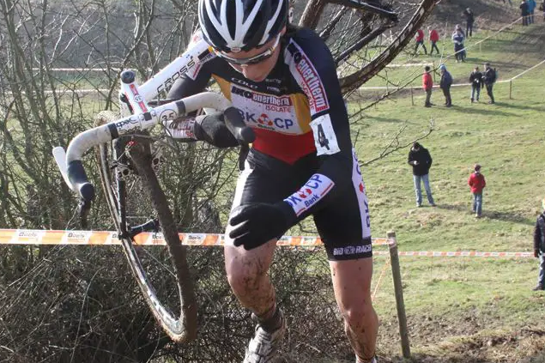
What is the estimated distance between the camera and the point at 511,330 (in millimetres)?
8675

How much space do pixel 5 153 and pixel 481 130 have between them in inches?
762

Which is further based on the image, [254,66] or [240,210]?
[254,66]

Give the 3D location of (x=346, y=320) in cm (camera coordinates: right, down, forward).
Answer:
(52, 97, 548)

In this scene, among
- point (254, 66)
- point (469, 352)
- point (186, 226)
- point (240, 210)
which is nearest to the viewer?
point (240, 210)

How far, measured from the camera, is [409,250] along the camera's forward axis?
16730 millimetres

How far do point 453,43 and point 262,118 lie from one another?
31325mm

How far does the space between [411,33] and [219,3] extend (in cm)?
315

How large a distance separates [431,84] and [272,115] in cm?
2384

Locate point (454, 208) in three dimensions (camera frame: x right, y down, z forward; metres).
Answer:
(4.51, 0.68, 19.26)

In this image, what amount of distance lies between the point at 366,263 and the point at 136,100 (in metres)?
1.86

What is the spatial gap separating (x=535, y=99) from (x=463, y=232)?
1387cm

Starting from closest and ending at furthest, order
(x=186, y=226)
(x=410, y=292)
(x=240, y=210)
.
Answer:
(x=240, y=210)
(x=186, y=226)
(x=410, y=292)

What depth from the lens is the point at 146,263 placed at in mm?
8425

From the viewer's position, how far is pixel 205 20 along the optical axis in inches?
184

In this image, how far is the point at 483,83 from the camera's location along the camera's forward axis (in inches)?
1174

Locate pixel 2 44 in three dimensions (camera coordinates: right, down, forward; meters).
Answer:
(-3.17, -1.62, 9.28)

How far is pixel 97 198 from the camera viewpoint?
8.76 meters

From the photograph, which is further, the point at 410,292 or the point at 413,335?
the point at 410,292

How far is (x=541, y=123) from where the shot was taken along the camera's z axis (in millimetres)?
25932

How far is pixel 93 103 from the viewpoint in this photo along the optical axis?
968 cm

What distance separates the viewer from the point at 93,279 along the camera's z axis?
846cm

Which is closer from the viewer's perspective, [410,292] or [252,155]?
[252,155]
